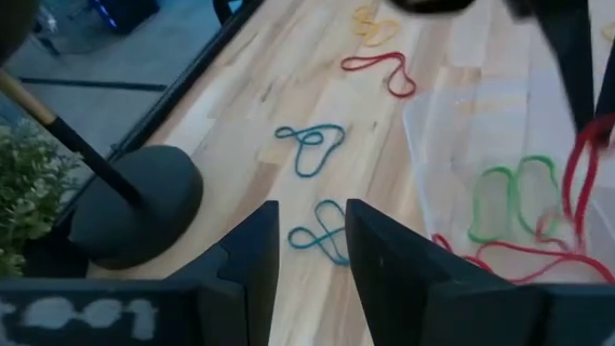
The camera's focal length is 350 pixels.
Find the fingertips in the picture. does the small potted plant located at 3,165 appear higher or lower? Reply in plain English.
The small potted plant located at 3,165 is higher in the picture.
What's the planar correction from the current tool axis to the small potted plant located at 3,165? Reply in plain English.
To line the gripper up with the small potted plant located at 3,165 in its own frame, it should move 23cm left and 4cm down.
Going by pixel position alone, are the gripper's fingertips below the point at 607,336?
No.
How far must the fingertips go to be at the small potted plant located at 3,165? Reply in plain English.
The distance from the fingertips to the small potted plant located at 3,165 is 28cm.
